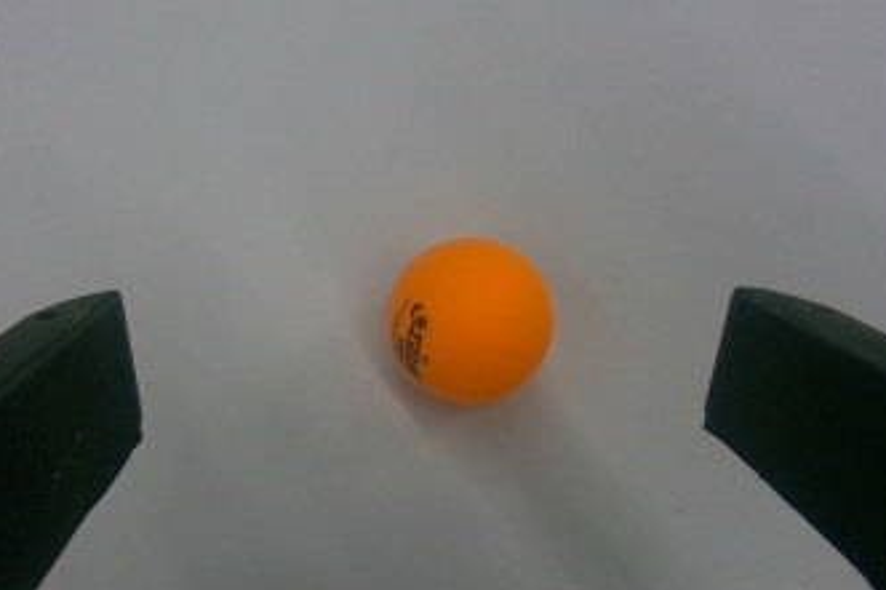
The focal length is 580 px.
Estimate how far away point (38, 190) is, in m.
0.18
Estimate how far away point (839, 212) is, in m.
0.17
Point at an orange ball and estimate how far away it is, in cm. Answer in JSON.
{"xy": [471, 321], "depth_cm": 12.7}
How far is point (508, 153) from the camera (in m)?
0.17
